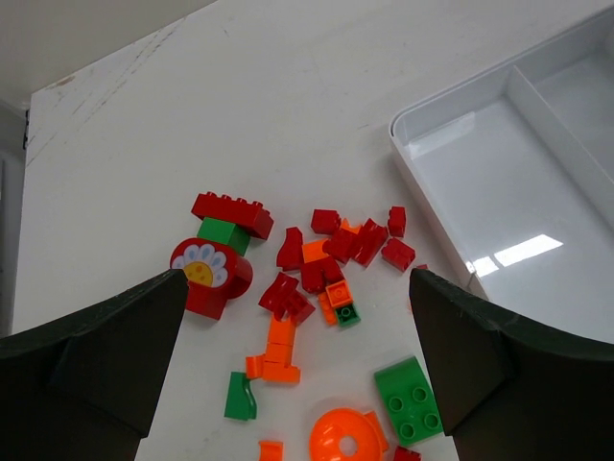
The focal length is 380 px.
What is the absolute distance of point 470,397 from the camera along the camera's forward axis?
3.68 inches

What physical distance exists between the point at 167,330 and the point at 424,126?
0.867 ft

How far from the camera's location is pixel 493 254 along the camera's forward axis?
10.50 inches

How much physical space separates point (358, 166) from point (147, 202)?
218 mm

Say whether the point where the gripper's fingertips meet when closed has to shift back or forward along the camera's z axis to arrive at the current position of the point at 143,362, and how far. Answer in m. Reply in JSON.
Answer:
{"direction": "back", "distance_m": 0.036}

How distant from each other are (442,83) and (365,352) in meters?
0.244

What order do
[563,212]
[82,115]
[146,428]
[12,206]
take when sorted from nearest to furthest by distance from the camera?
[146,428] < [563,212] < [82,115] < [12,206]

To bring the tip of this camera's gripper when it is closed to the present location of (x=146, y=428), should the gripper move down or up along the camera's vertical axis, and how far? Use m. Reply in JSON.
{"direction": "down", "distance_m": 0.044}

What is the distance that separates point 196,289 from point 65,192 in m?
0.248

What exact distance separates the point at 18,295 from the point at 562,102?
538 mm

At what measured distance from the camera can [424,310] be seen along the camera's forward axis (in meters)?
0.131

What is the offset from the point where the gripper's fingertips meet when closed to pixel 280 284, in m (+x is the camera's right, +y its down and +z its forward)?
(-0.017, 0.022, 0.146)

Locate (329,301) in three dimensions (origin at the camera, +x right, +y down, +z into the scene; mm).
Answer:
(15, 49, 283)

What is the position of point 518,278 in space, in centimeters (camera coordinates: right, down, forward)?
(14.4, 2.9, 25.7)

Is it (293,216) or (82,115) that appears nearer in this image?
(293,216)

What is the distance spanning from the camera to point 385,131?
0.333 metres

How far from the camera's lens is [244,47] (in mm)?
426

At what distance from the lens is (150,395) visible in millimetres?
118

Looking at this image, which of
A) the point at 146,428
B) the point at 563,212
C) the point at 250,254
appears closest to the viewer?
the point at 146,428

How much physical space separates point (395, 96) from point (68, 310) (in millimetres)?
373

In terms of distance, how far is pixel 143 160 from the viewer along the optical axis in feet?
1.333

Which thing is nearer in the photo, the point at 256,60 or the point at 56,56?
the point at 256,60

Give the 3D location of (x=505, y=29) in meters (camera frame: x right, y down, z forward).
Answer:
(0.177, -0.187, 0.336)

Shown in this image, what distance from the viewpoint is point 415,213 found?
0.297 m

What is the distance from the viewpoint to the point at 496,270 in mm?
263

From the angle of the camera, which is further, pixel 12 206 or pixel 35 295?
pixel 12 206

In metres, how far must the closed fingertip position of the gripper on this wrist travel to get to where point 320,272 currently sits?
0.139
